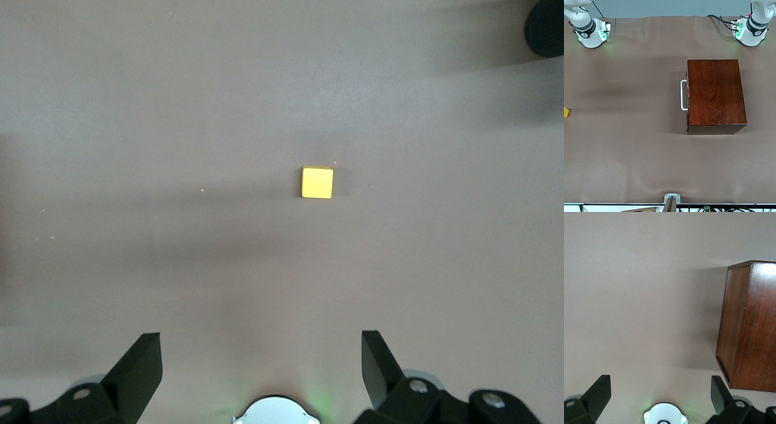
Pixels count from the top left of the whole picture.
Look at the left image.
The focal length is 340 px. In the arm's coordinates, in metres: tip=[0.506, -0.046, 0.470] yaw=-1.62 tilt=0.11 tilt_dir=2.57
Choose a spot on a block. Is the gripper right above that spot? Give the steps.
Block: at (316, 184)
Where the gripper would land: (289, 191)
Error right in the image ≈ 0.047 m
Error up in the image ≈ 0.018 m
Image right, in the arm's axes = (cos(yaw), sin(yaw)) = (cos(-1.62), sin(-1.62)) = (-0.049, -0.999)
Image up, in the arm's axes = (-sin(yaw), cos(yaw)) = (0.999, -0.049)
Move = error right · image right + error up · image up = 0.047 · (-0.049, -0.999) + 0.018 · (0.999, -0.049) = (0.016, -0.048) m
Target = tip + move = (0.506, -0.046) + (0.016, -0.048) = (0.522, -0.094) m
Length of the move = √(0.016² + (-0.048)²) = 0.051 m
Lined up (within 0.02 m)? 0.051 ≥ 0.02, so no
